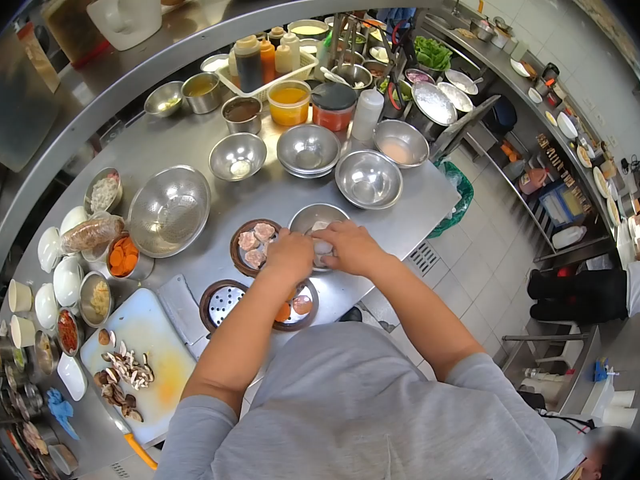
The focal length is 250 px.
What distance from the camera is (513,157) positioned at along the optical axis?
63.18 inches

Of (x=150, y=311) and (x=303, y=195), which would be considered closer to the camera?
(x=150, y=311)

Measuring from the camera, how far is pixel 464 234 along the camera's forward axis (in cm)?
159.6

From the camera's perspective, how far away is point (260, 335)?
342 mm

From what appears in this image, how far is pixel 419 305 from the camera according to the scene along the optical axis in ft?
1.188

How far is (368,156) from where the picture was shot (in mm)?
626

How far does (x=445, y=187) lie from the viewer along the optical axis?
70.3cm

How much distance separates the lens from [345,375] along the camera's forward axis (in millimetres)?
295

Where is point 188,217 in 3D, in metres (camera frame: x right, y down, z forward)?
(-0.340, -0.058, 0.575)

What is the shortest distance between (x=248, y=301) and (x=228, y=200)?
0.390 m

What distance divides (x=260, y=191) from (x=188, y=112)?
448 mm

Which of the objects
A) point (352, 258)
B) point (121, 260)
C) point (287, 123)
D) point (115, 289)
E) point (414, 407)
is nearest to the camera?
point (414, 407)

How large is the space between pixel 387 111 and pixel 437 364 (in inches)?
30.46

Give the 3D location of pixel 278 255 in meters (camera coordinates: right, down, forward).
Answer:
(-0.071, 0.027, 0.416)

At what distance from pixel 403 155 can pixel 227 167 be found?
0.520 meters

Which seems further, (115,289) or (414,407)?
(115,289)

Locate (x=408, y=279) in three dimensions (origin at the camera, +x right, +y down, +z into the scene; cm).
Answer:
(14.7, 6.5, 38.9)

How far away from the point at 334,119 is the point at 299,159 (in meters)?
0.181

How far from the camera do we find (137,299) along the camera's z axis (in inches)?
20.17

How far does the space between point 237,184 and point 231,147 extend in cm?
11.4

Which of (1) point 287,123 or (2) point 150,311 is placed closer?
(2) point 150,311

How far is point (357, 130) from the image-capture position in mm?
700

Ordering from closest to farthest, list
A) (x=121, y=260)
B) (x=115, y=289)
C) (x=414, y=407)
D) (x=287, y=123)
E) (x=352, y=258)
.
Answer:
(x=414, y=407) → (x=352, y=258) → (x=121, y=260) → (x=115, y=289) → (x=287, y=123)
